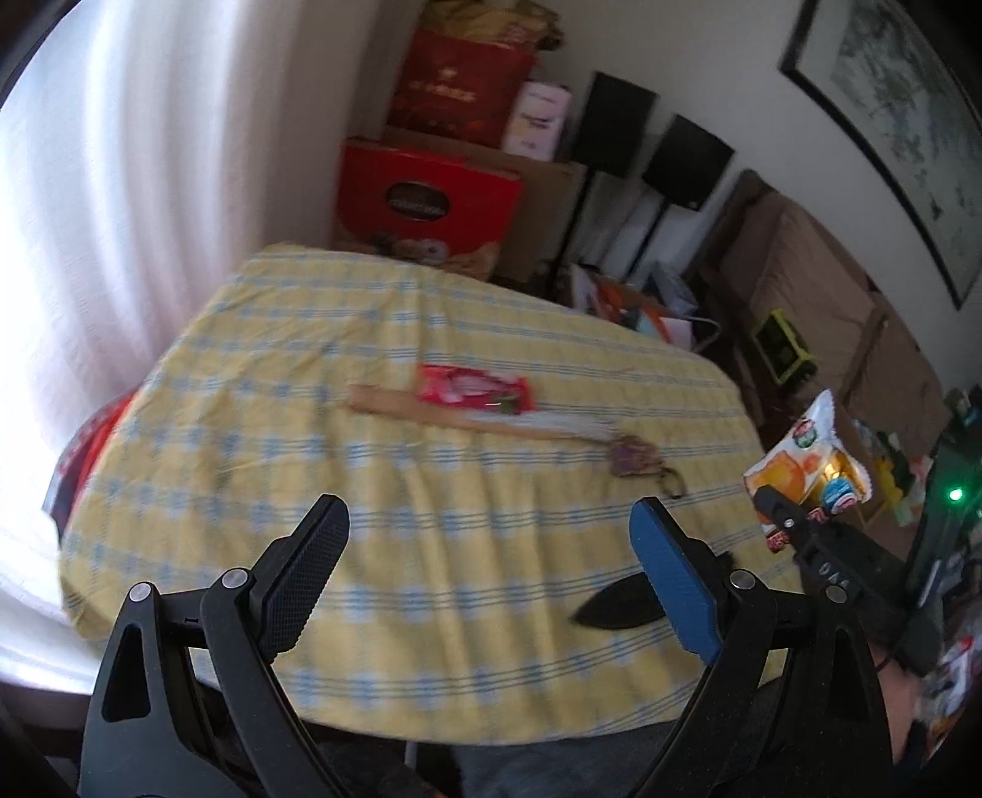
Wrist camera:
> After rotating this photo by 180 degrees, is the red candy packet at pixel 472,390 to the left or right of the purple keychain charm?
Right.
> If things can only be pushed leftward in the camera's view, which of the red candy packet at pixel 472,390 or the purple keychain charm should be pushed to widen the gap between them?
The red candy packet.
